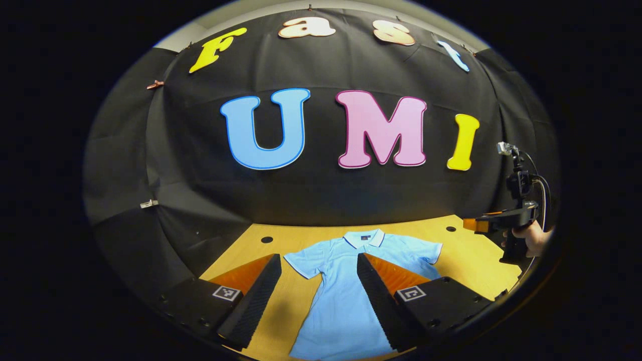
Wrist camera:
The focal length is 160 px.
Calculate the distance from pixel (382,246) to the shirt at (346,301). Round it.
=> ~29 centimeters
Which of pixel (382,246) and the shirt at (346,301) is at the greater distance from the camera?
=> Pixel (382,246) is further.
Farther one, pixel (287,288) or pixel (322,304)?
=> Pixel (287,288) is deeper.
